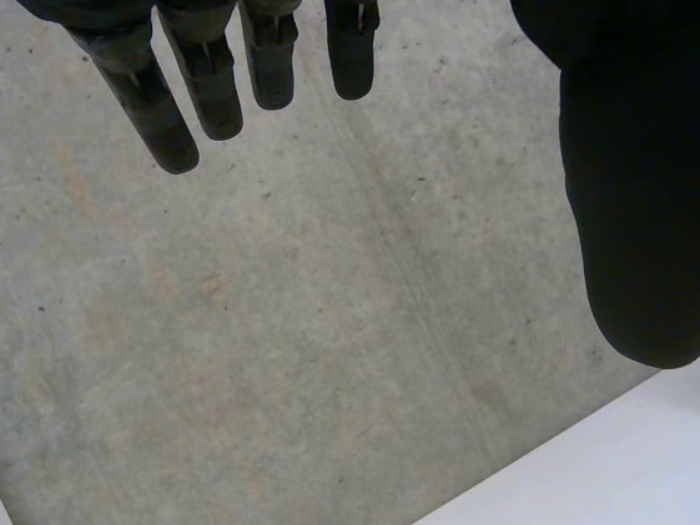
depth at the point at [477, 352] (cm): 69.9
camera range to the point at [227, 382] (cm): 63.9
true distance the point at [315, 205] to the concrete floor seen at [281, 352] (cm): 20.6
